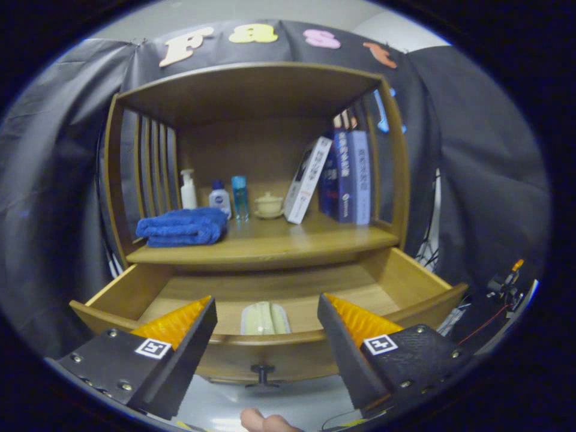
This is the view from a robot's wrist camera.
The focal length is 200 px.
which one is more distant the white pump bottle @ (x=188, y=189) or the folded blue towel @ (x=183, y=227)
The white pump bottle.
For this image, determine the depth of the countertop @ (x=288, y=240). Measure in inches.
14.5 inches.
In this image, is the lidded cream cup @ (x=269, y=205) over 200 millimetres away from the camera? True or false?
True.
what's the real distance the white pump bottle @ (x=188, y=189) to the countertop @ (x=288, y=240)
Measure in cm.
35.7 centimetres.
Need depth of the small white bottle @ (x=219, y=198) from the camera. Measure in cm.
54.2 centimetres.
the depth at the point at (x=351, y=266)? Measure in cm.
46.2 centimetres.
